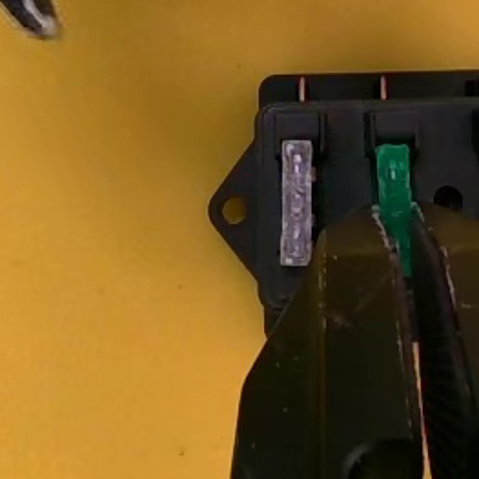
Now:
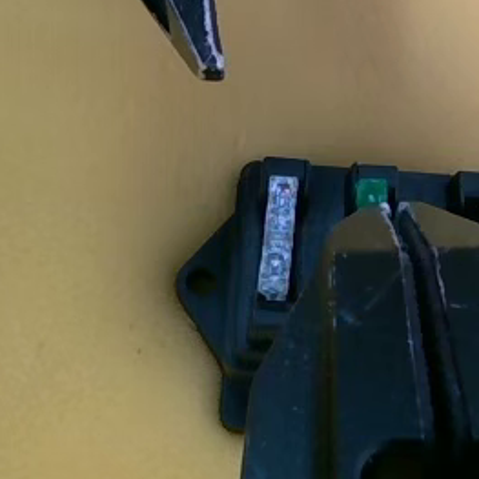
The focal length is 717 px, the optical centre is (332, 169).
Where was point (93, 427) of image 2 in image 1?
[156, 356]
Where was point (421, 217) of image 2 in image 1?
on the gripper
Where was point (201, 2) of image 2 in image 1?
moved
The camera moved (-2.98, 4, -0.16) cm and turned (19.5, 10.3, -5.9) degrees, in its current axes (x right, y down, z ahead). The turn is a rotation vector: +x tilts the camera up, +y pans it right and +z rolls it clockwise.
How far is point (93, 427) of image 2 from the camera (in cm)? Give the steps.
Match in image 1: (156, 356)
Lens distortion: small
Corrected for the turn = (156, 356) rotated by (-19.5, -10.3, 5.9) degrees = (-72, 649)
Disparity in y = 649 - 427 = 222 px
Pixels from centre = 649 - 169 = 480 px
Depth = (focal length × move down - pixels from centre × move ahead) / disparity = (717 × 4 - 480 × (-0.16)) / 222 = (2868 - (-76.8)) / 222 = 2944.8 / 222 = 13.3 cm
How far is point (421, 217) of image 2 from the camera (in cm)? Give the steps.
Match in image 1: it moves with the camera, so can't triangulate
Depth by eye ≈ 8.5 cm
